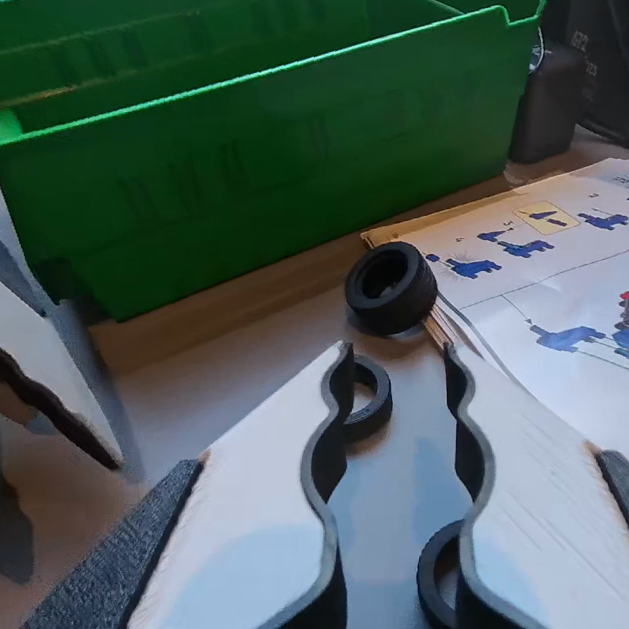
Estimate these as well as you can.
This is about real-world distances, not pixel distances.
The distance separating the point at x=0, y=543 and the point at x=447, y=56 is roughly 12.0 in.
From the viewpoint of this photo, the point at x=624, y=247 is 10.2 in away.
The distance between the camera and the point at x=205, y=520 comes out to 3.2 in.
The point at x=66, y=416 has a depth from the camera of 8.2 in.
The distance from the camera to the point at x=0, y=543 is 8.8 in.
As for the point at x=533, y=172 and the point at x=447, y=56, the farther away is the point at x=533, y=172.
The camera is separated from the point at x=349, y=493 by 8.2 in.
